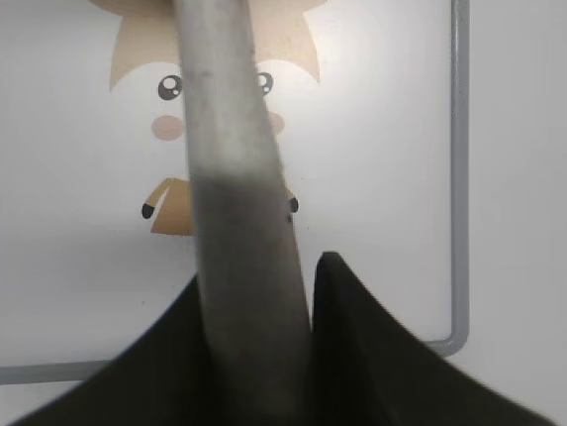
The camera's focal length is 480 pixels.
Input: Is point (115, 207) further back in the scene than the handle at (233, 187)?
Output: yes
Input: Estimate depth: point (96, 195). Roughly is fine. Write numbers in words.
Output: twenty-one centimetres
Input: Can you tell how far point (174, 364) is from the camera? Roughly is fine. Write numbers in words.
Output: seven centimetres
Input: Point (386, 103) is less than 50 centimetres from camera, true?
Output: yes
